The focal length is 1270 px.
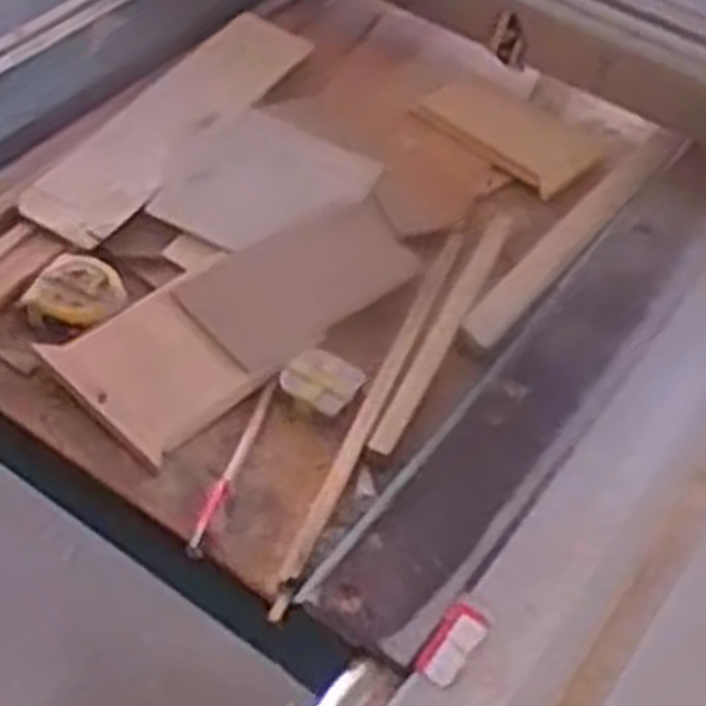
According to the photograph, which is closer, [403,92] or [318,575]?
[318,575]

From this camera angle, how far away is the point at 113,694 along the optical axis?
5.130 ft

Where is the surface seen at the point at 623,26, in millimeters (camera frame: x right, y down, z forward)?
(203, -246, 962)

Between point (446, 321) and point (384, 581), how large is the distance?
209 mm

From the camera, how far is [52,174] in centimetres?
85.9

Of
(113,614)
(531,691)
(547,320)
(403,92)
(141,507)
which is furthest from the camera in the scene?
(113,614)

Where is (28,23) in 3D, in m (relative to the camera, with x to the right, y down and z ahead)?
(-0.250, -0.255, 0.951)

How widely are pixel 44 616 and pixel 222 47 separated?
866 mm

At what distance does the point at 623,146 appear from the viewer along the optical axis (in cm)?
98.2

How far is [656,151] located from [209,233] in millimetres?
350

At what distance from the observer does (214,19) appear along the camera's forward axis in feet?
3.362

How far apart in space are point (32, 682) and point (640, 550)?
107.5 cm

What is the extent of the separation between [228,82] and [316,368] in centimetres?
28.9

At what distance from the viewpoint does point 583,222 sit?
909 millimetres

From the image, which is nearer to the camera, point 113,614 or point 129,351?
point 129,351

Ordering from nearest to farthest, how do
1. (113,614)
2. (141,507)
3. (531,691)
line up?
(531,691) → (141,507) → (113,614)

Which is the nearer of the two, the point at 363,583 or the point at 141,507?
the point at 363,583

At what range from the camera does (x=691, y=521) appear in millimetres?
698

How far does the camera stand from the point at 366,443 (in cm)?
72.9

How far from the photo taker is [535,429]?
2.385ft

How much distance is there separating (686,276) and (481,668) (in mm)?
351

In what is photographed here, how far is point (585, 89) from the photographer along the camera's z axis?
0.996 meters

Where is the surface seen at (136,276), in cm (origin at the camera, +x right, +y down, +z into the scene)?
(-14.5, -5.1, 83.6)
